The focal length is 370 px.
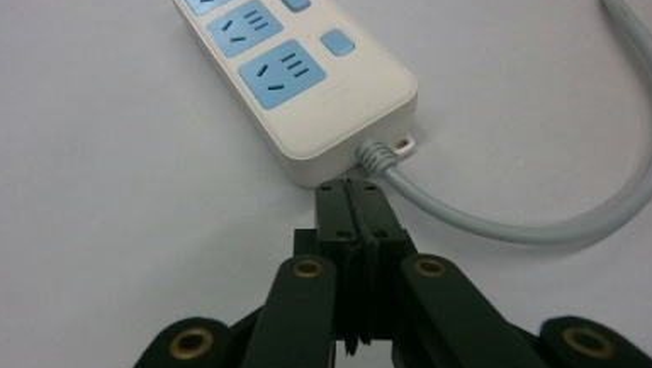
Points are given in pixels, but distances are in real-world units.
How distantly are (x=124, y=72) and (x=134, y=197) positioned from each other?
9.7cm

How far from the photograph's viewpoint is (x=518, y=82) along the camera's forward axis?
198mm

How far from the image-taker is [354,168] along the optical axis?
181 millimetres

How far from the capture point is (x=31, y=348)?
0.160 metres

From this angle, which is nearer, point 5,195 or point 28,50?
point 5,195

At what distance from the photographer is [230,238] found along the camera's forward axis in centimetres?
17.4

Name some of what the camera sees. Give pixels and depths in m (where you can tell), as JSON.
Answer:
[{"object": "strip", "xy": [296, 73], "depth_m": 0.177}, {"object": "cable outlet", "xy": [379, 153]}]

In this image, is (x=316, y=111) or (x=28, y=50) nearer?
(x=316, y=111)

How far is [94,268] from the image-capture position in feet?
0.571

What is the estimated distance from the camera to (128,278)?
170 millimetres

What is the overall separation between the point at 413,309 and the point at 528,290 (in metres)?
0.109

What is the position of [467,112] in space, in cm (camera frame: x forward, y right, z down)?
(19.3, 7.3, -3.7)

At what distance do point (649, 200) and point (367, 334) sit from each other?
156mm

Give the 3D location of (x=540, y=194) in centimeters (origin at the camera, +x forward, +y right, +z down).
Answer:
(16.9, 9.7, 0.5)

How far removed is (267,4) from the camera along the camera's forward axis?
0.203m

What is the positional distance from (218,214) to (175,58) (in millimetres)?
120

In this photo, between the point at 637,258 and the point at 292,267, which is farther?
the point at 637,258

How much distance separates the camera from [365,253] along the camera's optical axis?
81 millimetres
